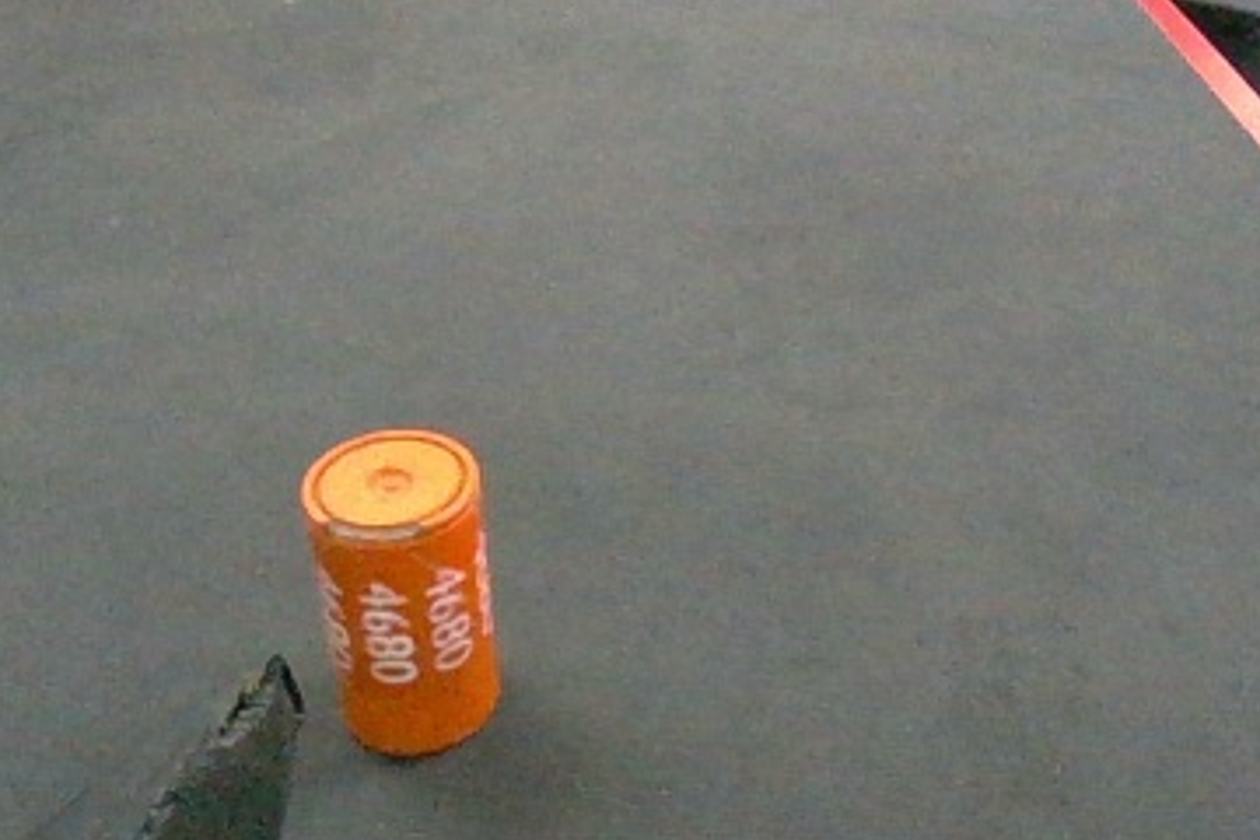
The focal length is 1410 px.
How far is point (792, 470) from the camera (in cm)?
52.5
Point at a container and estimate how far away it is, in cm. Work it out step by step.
Position in the image: (397, 498)
Edges: (386, 431), (416, 755)
Size in pixels = √((416 - 386)² + (755 - 431)²) = 325 px
Real size ≈ 9.1 cm
Distance = focal length · real size / size in pixels = 1410 · 9.1 / 325 = 39.5 cm
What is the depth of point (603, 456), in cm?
53.0
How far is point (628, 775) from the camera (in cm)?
39.2
